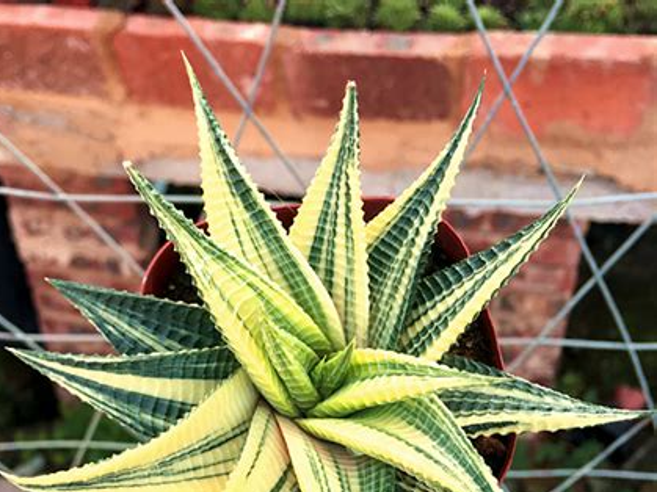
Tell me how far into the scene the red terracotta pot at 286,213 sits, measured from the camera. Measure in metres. about 0.373 m
